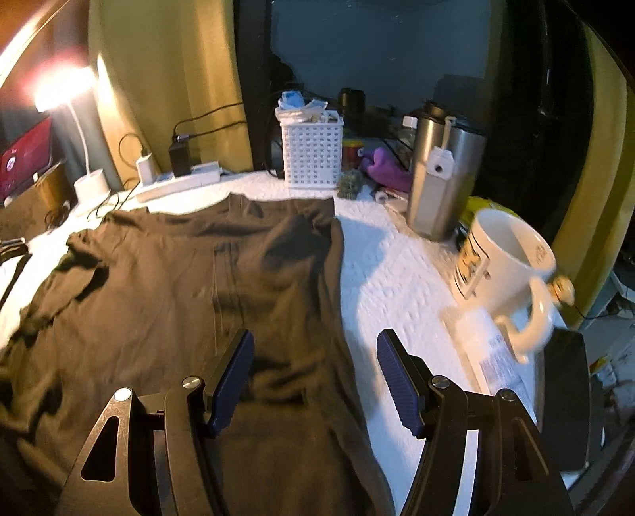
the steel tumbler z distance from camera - 222 millimetres
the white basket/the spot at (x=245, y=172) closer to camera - The white basket
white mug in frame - 1
